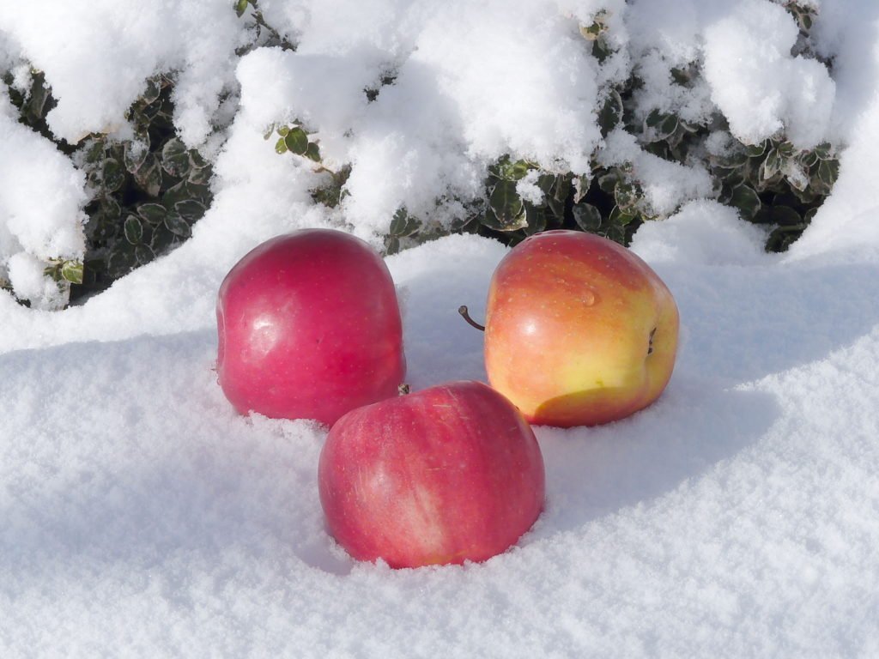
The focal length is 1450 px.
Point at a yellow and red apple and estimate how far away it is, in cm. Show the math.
Position in the image: (578, 330)
Opposite edges: (505, 256), (651, 402)
Size in pixels = sqrt((651 - 505)^2 + (402 - 256)^2) = 206 px
True size: about 7.8 cm
Distance = focal length * true size / size in pixels = 1450 * 7.8 / 206 = 54.9 cm
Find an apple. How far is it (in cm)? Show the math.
Position in the image: (431, 476)
Opposite edges: (320, 494), (542, 461)
Size in pixels = sqrt((542 - 320)^2 + (494 - 461)^2) = 224 px
True size: about 7.8 cm
Distance = focal length * true size / size in pixels = 1450 * 7.8 / 224 = 50.5 cm
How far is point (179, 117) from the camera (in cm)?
71.2
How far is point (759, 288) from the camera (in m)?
0.656
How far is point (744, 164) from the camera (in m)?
0.732
